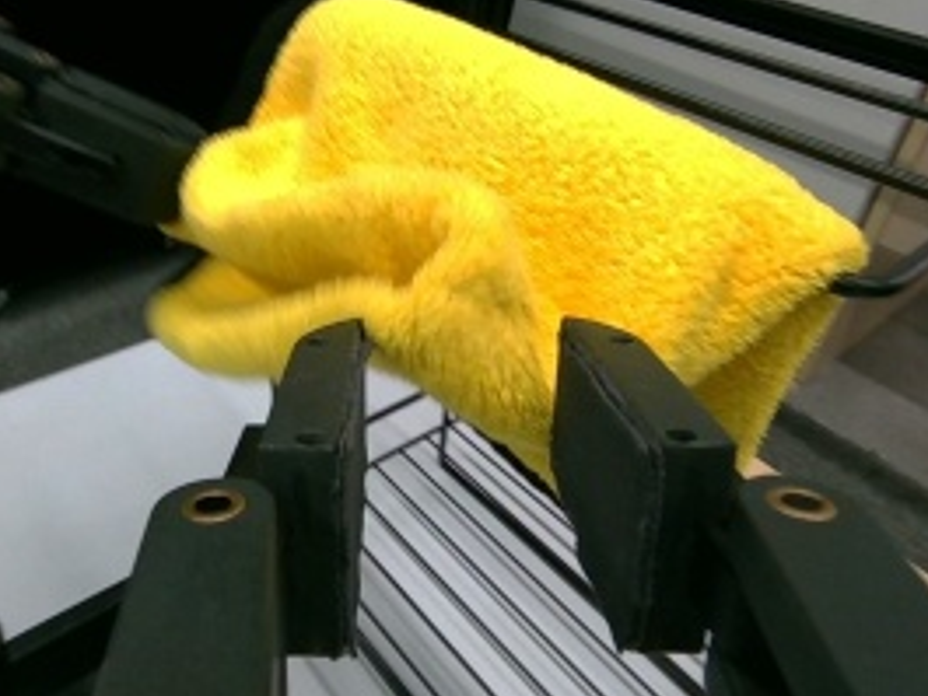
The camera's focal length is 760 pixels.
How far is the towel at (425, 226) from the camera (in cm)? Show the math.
Real span ~ 13.8 cm
Edges: (199, 151), (807, 353)
Apparent span = sqrt((807 - 199)**2 + (353 - 151)**2) = 641 px
Distance = focal length * real span / apparent span = 760 * 13.8 / 641 = 16.4 cm
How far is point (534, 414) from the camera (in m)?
0.13
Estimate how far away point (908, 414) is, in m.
1.42
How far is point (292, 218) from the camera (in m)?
0.16
